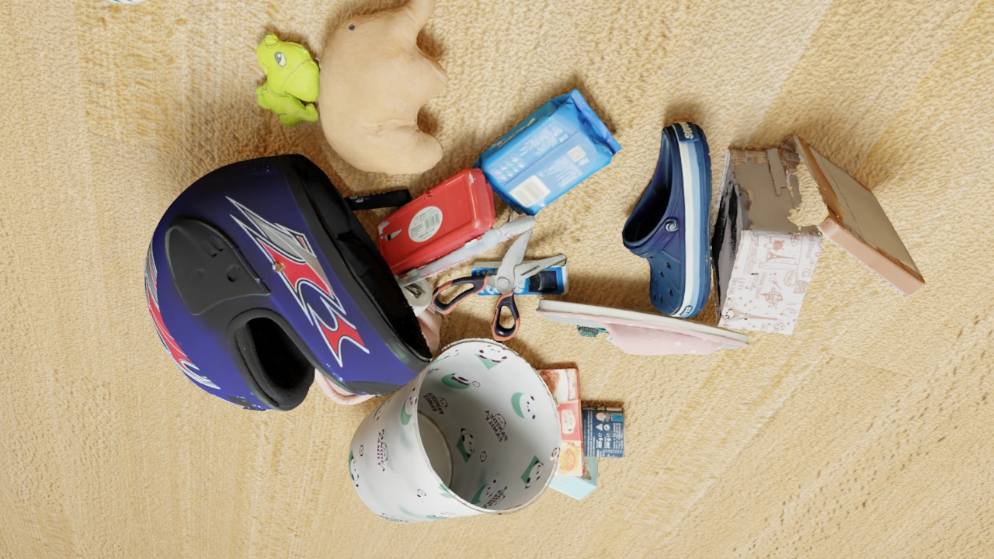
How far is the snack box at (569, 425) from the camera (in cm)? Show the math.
Opposite edges: (558, 368), (570, 476)
Actual size ≈ 15.7 cm
Size in pixels = √((570 - 558)² + (476 - 368)²) = 109 px
Focal length ≈ 710 px
Distance from the camera = focal length × actual size / size in pixels = 710 × 15.7 / 109 = 102.3 cm
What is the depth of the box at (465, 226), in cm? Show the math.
Opposite edges: (400, 284), (530, 215)
Actual size ≈ 17.7 cm
Size in pixels = √((530 - 400)² + (284 - 215)²) = 147 px
Distance from the camera = focal length × actual size / size in pixels = 710 × 17.7 / 147 = 85.5 cm
